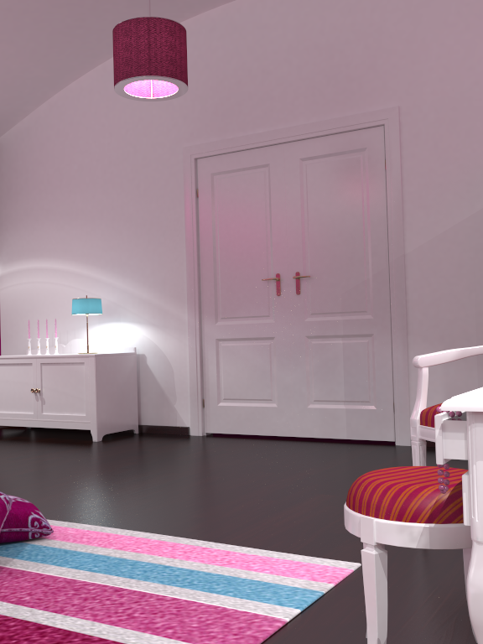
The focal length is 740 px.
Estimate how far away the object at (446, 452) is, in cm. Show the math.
Edges: (439, 408), (441, 494)
Real size ≈ 14.0 cm
Size in the image = √((441 - 439)² + (494 - 408)²) = 86 px
Depth = focal length · real size / size in the image = 740 · 14.0 / 86 = 120.5 cm
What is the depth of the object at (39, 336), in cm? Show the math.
Edges: (46, 319), (46, 355)
Real size ≈ 28.0 cm
Size in the image = 355 - 319 = 36 px
Depth = focal length · real size / size in the image = 740 · 28.0 / 36 = 575.6 cm
